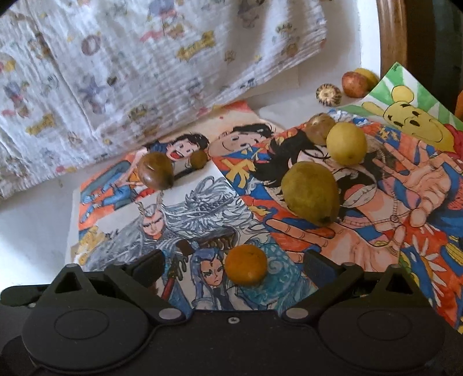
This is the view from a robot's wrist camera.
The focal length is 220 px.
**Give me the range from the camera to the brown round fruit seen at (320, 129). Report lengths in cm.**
Roughly 27.2 centimeters.

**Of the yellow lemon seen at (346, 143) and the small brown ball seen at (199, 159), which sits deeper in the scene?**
The small brown ball.

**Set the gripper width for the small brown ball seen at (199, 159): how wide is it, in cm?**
Roughly 2.8 centimeters.

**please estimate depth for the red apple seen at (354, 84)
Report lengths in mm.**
Roughly 368 millimeters.

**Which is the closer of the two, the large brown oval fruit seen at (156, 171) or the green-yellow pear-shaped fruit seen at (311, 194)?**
The green-yellow pear-shaped fruit.

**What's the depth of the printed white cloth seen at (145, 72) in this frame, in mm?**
Roughly 277 millimeters.

